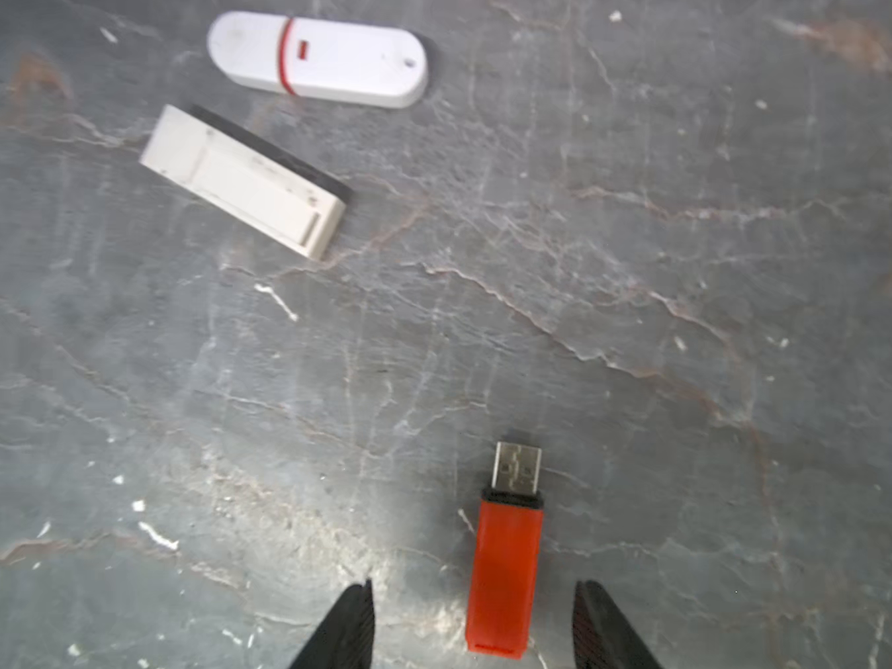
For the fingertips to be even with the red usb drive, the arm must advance 0.02 meters.
